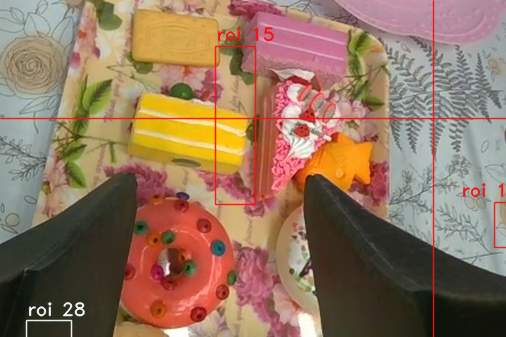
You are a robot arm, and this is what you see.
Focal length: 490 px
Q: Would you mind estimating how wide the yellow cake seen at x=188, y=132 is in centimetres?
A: 3.6
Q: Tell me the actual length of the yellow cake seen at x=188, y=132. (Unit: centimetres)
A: 6.6
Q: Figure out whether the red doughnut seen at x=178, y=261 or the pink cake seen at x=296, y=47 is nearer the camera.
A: red doughnut
